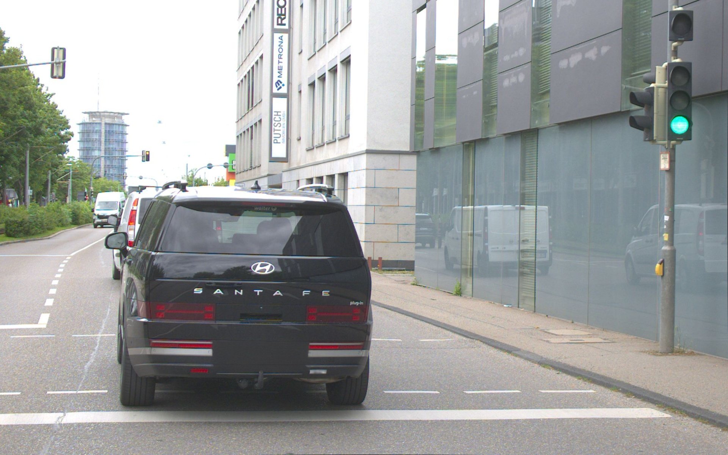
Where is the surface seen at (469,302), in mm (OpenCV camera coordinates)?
(2033, 1492, 24509)

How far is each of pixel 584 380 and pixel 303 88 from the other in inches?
1698

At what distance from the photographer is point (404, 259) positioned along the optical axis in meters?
36.3

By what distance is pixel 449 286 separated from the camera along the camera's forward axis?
27514 mm

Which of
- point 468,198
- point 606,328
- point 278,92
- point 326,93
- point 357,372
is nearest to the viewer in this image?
point 357,372

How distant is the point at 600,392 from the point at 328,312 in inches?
161

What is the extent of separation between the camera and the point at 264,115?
72.9 m

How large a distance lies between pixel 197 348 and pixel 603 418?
11.3 ft

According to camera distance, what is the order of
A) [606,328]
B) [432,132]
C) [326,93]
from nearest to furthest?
[606,328] → [432,132] → [326,93]

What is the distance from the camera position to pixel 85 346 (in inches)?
586

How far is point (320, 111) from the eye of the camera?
49.3 meters

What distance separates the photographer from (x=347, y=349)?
351 inches

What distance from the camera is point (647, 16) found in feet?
55.2

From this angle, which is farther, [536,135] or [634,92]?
[536,135]

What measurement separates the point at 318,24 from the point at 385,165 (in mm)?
15169

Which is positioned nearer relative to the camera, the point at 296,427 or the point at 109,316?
the point at 296,427

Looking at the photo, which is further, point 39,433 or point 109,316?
point 109,316

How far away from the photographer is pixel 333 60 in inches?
1790

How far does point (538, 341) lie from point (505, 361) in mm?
2133

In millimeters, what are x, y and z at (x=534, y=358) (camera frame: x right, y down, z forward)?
(1926, 1502, 14483)

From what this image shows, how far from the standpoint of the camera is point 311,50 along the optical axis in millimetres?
52258

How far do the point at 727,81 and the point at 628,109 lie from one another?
2836 millimetres

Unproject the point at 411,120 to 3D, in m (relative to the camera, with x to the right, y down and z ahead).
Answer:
(1.39, -2.84, 36.21)
